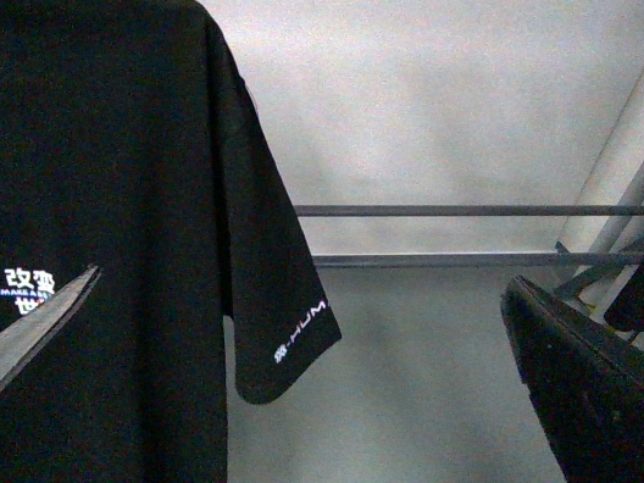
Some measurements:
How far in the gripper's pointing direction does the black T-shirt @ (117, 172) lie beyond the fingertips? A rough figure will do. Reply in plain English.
Depth-wise, along the approach, the black T-shirt @ (117, 172) lies in front of the fingers by 0.20 m.

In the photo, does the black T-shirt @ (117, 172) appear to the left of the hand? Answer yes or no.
Yes

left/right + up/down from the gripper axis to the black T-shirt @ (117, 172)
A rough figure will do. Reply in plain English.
The alignment correction needed for the black T-shirt @ (117, 172) in gripper coordinates is 0.10 m left and 0.07 m down.

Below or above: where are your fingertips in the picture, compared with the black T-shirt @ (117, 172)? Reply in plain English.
In the picture, the fingertips are below the black T-shirt @ (117, 172).

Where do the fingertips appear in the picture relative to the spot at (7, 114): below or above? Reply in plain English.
In the picture, the fingertips are below the spot at (7, 114).

